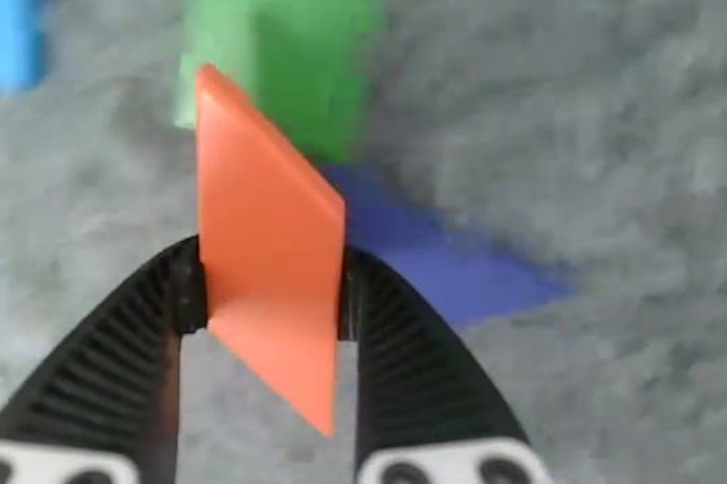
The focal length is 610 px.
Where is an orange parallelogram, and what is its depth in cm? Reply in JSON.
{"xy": [265, 245], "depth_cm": 11.5}
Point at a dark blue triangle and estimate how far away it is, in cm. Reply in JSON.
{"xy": [450, 264], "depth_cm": 14.0}
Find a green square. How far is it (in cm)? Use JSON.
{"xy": [293, 55], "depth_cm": 12.1}
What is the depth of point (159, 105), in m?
0.133
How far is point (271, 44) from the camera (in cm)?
12.0
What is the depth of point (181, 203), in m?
0.139
